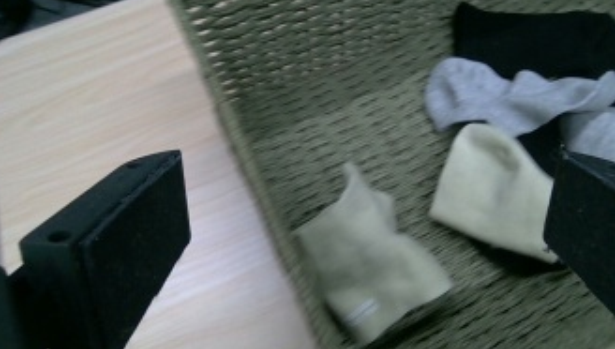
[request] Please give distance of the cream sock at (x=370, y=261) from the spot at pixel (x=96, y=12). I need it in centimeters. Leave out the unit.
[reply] 37.0
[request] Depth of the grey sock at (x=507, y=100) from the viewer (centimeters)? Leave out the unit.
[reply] 28.5
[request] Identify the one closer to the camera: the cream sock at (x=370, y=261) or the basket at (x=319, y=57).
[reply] cream sock
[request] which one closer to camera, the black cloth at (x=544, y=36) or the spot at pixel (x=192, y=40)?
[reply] spot at pixel (x=192, y=40)
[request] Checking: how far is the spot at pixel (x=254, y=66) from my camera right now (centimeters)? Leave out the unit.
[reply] 30.7
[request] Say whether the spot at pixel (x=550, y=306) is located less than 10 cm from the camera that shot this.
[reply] no
